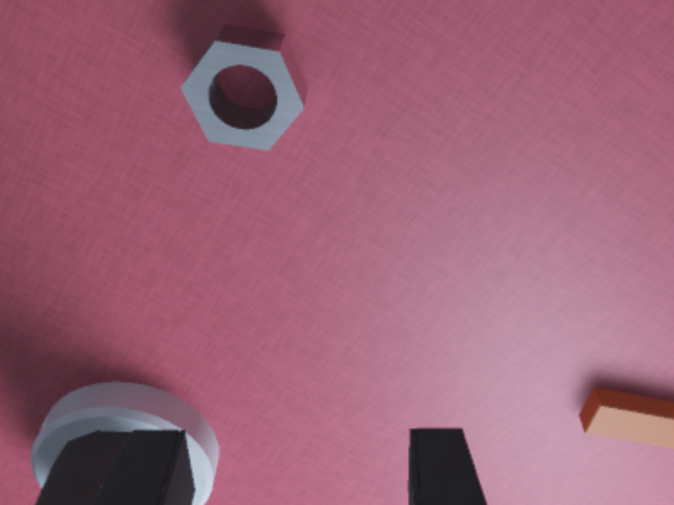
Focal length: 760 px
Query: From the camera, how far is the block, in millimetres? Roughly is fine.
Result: 367 millimeters
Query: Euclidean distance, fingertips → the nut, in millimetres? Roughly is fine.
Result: 203 millimeters
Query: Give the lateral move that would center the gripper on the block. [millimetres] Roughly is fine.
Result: 139 millimeters to the right
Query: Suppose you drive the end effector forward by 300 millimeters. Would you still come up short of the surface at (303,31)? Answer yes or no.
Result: no
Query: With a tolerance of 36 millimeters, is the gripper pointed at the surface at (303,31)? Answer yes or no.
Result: yes
